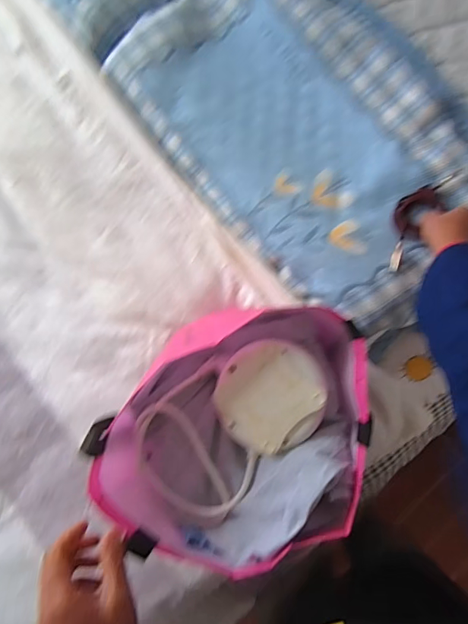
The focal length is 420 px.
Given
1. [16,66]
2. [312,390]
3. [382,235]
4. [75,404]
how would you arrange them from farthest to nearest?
[16,66], [75,404], [382,235], [312,390]

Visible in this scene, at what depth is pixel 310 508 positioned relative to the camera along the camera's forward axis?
39.5 cm

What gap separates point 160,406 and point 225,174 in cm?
36.0

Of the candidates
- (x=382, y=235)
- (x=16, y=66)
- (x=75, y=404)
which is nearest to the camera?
(x=382, y=235)

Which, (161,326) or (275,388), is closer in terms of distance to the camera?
(275,388)

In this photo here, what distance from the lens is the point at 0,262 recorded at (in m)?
0.728

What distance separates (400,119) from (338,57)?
0.134 metres

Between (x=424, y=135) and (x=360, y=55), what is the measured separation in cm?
15.7

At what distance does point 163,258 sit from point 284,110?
0.297m

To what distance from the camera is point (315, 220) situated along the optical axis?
0.585m

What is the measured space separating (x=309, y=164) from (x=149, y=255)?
11.24 inches

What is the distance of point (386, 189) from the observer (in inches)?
23.33

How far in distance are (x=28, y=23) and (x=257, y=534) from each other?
0.861 meters

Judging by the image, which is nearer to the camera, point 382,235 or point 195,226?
point 382,235

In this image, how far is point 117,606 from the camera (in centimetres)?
35.0

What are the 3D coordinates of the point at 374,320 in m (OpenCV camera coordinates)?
(0.189, 0.013, 0.543)

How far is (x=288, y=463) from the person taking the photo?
0.424 metres

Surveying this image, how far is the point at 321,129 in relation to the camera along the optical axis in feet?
2.099

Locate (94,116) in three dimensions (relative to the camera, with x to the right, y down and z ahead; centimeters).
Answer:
(-22.4, -31.9, 73.6)

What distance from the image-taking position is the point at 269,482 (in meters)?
0.433

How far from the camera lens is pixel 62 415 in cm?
67.5

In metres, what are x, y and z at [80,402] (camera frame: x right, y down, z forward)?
(-0.231, 0.142, 0.670)

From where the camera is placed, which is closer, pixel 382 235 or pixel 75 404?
pixel 382 235
